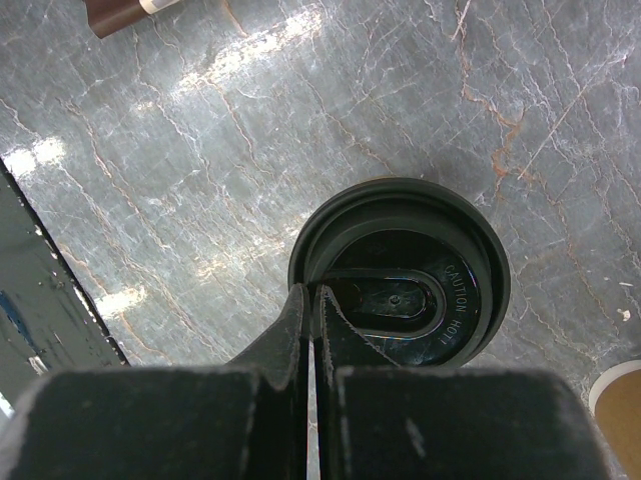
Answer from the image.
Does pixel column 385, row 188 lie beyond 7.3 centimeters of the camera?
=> yep
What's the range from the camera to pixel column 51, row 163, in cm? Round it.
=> Maybe 26 centimeters.
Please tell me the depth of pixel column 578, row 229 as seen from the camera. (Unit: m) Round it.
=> Close to 0.24 meters.
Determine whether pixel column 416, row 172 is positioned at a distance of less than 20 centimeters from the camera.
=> nope
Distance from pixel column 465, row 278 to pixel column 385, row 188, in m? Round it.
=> About 0.04 meters apart.
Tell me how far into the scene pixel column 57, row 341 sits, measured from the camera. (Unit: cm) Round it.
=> Around 30 centimeters.
